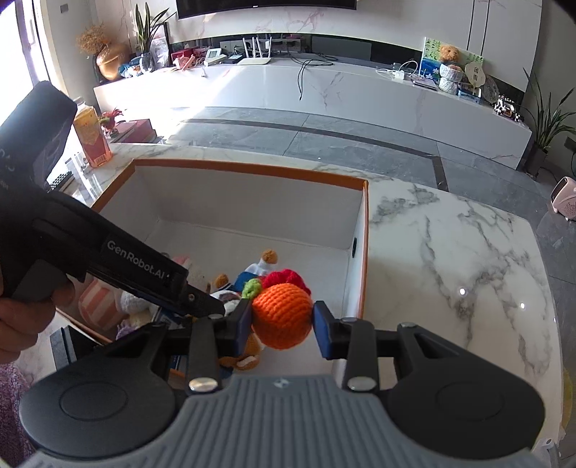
**Question:** what is distance between the orange drink bottle at x=91, y=136 and the orange crochet fruit at x=282, y=314
**Answer:** Roughly 62.3 cm

**Question:** Which one is farther, camera-wise: the orange crochet fruit at x=282, y=314 or the orange drink bottle at x=91, y=136?
**Answer:** The orange drink bottle

**Question:** closest to cam between pixel x=311, y=124 and pixel x=490, y=281?
**Answer:** Pixel x=490, y=281

**Question:** Looking at this photo, what's the depth of pixel x=229, y=183?
**Answer:** Roughly 29.8 cm

**Question:** Depth of pixel x=195, y=259 from the viewer?
**Answer:** Roughly 34.2 cm

**Question:** Which is nearer to us in this shot, pixel x=91, y=60 or pixel x=165, y=153?
**Answer:** Pixel x=165, y=153

**Question:** Let me check the distance from pixel x=165, y=153 to pixel x=195, y=259.
**Answer:** Roughly 32.1 cm

